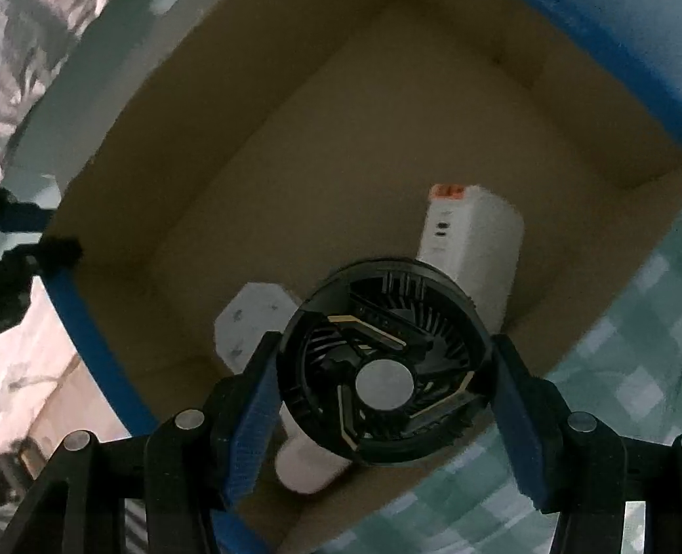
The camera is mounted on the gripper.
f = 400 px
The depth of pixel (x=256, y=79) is 25.1 centimeters.
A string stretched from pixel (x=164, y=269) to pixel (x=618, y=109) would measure 33.7 centimeters.
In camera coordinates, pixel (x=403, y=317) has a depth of 10.6 centimeters.
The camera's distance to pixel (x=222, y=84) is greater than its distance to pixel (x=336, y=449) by 12.3 centimeters.
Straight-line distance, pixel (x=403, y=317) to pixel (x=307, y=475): 16.3 centimeters.
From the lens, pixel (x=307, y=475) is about 22.2 centimeters away.
